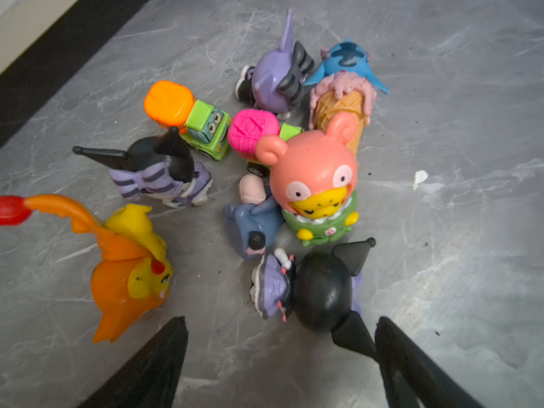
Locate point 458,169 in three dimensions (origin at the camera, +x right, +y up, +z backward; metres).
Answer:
(0.119, 0.021, -0.141)

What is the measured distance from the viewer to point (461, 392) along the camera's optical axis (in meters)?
0.06

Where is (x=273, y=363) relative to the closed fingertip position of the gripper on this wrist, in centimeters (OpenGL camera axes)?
(-0.2, -3.8, -4.0)

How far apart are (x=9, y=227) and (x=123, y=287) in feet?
0.46

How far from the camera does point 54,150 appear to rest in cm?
18.8

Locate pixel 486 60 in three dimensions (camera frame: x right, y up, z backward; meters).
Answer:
(0.149, 0.093, -0.152)

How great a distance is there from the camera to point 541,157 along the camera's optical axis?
13.5cm

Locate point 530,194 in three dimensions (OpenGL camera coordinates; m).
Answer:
(0.156, 0.005, -0.132)

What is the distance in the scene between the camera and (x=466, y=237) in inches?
5.23

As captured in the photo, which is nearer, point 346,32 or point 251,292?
point 251,292

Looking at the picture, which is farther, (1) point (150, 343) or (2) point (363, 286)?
(2) point (363, 286)

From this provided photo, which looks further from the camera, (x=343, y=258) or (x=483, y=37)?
(x=483, y=37)

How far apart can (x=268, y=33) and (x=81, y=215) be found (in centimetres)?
17.5

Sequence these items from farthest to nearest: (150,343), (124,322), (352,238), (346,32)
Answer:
1. (346,32)
2. (352,238)
3. (124,322)
4. (150,343)

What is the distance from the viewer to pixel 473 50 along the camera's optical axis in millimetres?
154

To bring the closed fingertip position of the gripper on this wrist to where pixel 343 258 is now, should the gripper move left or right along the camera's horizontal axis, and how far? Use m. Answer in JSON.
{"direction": "right", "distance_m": 0.035}

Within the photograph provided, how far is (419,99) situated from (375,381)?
0.551ft

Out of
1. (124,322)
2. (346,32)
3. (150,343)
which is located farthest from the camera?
(346,32)

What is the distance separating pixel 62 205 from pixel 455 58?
0.25 meters

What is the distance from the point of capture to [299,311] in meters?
0.12

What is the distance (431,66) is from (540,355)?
17.3 centimetres

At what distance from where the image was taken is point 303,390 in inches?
5.14

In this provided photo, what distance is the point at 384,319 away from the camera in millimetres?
91

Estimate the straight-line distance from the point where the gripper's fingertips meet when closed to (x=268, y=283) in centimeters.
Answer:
2.8

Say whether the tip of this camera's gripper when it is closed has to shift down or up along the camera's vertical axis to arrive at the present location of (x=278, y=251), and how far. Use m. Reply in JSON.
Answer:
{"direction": "up", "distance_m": 0.024}

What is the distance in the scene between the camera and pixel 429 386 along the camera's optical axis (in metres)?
0.06

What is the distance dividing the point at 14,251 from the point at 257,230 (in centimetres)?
18.8
